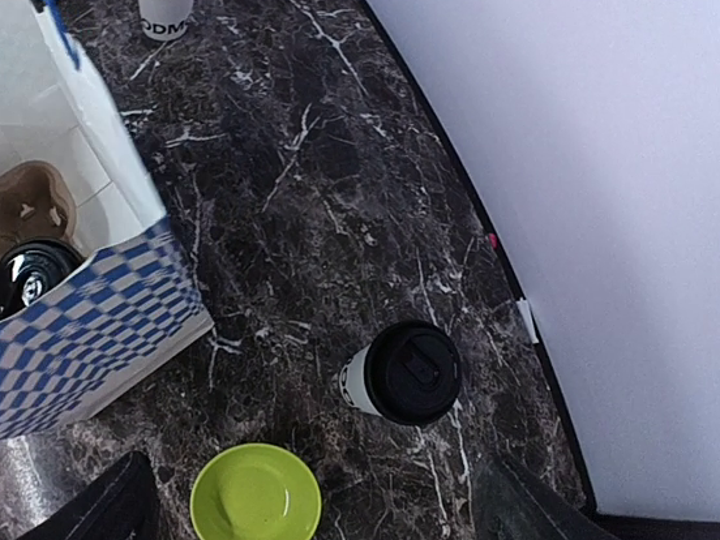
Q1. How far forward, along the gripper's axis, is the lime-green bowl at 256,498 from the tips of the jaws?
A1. 17.3 centimeters.

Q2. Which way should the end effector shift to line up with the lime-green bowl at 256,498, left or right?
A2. Left.

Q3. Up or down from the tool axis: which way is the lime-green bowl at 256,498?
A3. Down.

